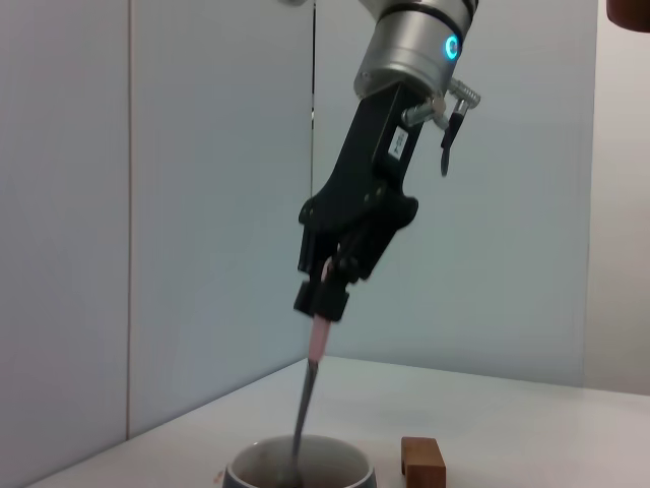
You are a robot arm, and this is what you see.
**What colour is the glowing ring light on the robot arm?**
Bright blue

**Which one is less deep in the scene, the point at [240, 217] or the cup at pixel [304, 471]? Return JSON.**
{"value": "cup at pixel [304, 471]"}

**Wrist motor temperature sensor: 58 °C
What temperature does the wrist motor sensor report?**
58 °C

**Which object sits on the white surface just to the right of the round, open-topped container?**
A brown block sits just to the right of the container.

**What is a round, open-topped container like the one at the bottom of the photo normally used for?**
It is normally used for holding drinks or other contents.

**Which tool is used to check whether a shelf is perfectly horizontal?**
A spirit level is used to check whether a shelf is horizontal.

